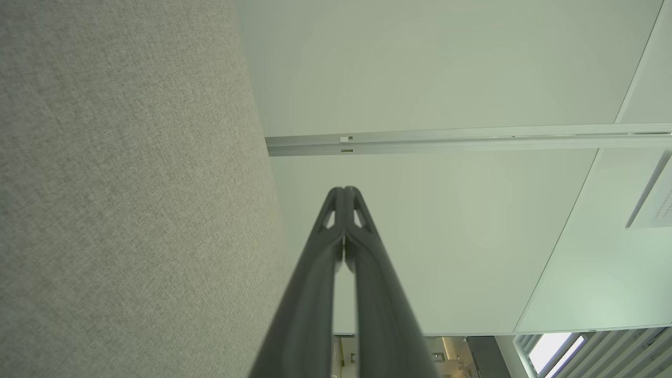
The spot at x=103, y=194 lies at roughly 0.142 meters from the camera.
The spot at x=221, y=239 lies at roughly 0.260 meters from the camera.
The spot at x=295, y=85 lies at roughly 0.656 meters from the camera.
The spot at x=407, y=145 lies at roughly 0.712 meters from the camera.
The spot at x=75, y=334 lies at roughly 0.128 meters from the camera.
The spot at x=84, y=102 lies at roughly 0.129 meters from the camera.
